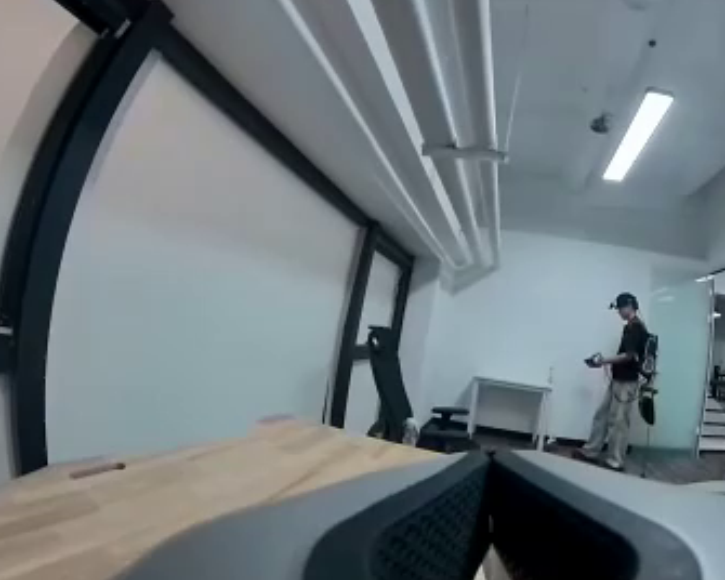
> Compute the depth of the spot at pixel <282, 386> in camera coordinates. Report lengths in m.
Around 1.781 m.
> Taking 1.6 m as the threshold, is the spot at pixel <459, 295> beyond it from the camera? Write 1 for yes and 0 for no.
1
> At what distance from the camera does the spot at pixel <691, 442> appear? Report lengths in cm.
227.8 cm, roughly.
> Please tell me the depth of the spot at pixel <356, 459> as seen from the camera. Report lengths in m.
Roughly 0.870 m.
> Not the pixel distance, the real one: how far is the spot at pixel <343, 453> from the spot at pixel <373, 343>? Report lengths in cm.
They're about 103.4 cm apart.
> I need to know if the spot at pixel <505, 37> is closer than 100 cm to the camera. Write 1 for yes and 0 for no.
0
